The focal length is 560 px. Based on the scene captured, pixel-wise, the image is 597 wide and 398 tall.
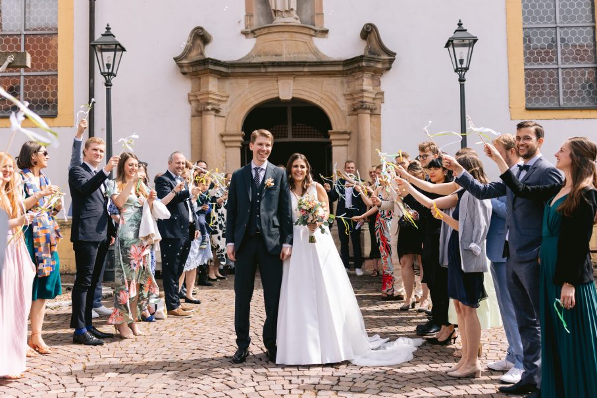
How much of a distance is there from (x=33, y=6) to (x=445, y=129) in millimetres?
9860

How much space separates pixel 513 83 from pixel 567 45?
6.07 feet

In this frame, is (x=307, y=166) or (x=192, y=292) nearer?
(x=307, y=166)

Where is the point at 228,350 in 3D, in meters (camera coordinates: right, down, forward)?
(-0.70, 1.50, 5.49)

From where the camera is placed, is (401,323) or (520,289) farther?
(401,323)

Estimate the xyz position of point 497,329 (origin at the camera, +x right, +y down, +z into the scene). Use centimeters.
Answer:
(226, 147, 633)

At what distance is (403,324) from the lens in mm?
6612

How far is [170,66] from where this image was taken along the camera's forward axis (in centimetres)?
1224

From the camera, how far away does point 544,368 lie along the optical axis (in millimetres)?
3581

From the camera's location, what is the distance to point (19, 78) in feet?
41.9

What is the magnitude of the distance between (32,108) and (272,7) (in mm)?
6091

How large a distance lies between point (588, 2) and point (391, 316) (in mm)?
10023

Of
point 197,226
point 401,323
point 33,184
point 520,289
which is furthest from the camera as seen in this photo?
point 197,226

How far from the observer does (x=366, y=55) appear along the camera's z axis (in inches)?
468

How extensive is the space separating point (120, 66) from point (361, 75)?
531 cm

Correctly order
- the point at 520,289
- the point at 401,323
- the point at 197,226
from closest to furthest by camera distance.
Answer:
1. the point at 520,289
2. the point at 401,323
3. the point at 197,226

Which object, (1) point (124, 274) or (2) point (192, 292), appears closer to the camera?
(1) point (124, 274)

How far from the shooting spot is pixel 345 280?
5.31m

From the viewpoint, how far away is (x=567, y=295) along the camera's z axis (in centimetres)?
339

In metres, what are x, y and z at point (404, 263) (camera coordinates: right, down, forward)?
(1.41, 0.86, 7.43)

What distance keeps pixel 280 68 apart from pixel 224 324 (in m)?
7.11

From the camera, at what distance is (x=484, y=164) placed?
11.9 m

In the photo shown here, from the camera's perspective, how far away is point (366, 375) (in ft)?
15.2
